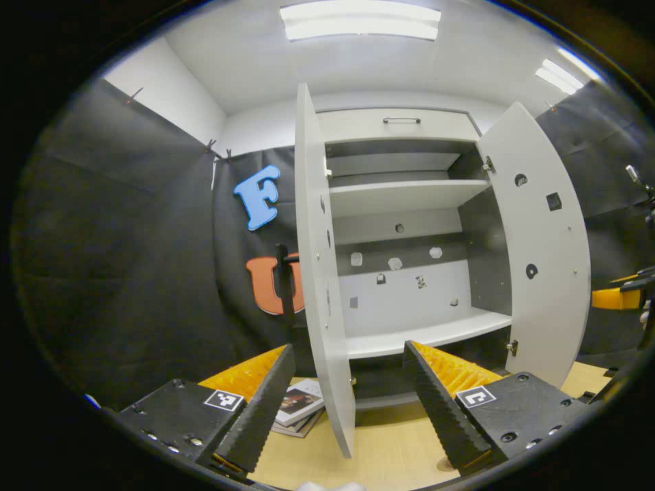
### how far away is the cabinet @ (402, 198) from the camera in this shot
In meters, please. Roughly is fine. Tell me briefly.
0.60m, roughly.

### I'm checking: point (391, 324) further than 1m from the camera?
no

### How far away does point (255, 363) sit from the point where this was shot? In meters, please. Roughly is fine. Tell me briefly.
Depth: 0.11m.

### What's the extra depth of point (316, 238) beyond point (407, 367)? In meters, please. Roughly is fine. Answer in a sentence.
I'd say 0.15m.

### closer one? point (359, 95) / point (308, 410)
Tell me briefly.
Should be point (308, 410).

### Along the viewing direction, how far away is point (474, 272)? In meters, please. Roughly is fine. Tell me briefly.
Maybe 0.63m.

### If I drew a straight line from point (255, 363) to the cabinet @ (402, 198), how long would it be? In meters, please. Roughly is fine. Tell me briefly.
roughly 0.60m

